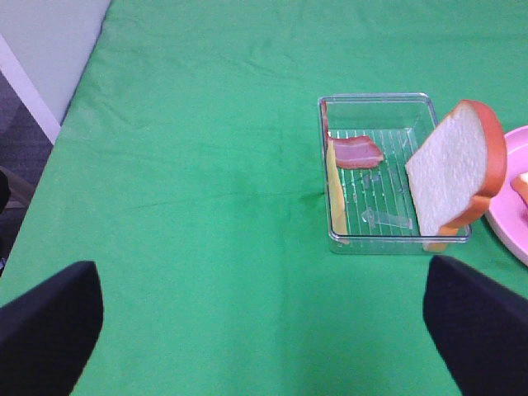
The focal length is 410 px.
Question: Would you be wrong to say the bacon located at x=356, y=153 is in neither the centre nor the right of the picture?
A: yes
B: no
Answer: A

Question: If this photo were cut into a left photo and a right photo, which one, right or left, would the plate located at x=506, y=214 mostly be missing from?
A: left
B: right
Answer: A

